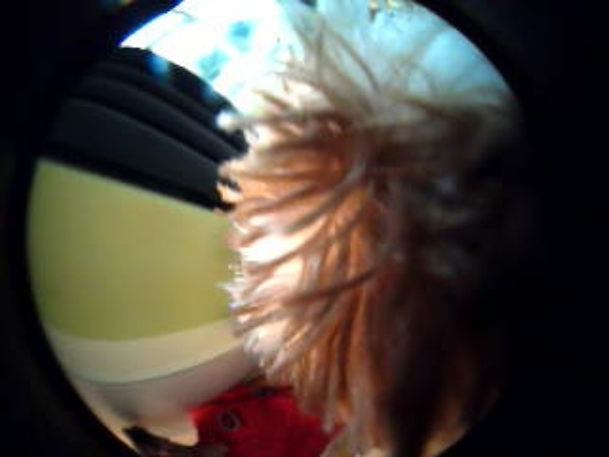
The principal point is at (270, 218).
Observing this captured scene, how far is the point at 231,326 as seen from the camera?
39.2cm
